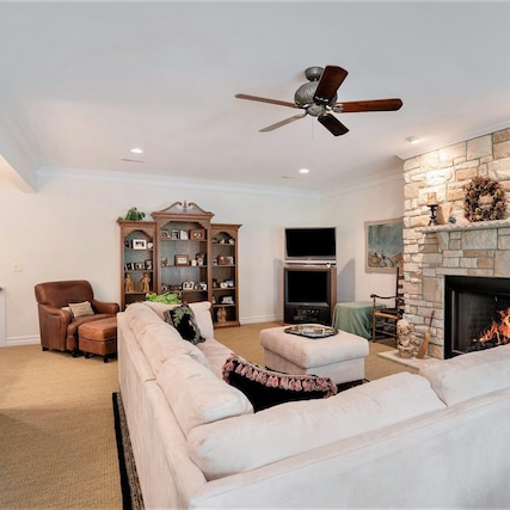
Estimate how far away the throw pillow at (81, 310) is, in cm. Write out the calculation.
Edges: (69, 311), (92, 307)
True size ≈ 30.3 cm
Apparent size = √((92 - 69)² + (311 - 307)²) = 23 px
Focal length ≈ 370 px
Depth = focal length × true size / apparent size = 370 × 30.3 / 23 = 487.4 cm
